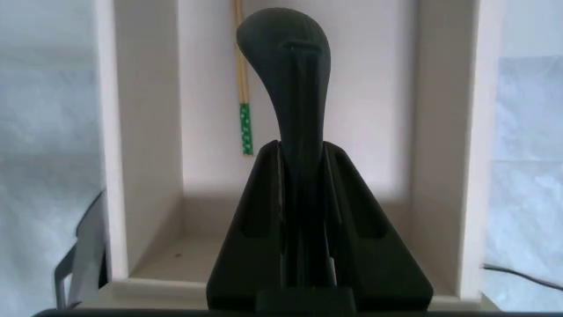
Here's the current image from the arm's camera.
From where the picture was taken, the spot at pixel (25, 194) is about 87.5 cm away.
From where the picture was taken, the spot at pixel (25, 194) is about 87.5 cm away.
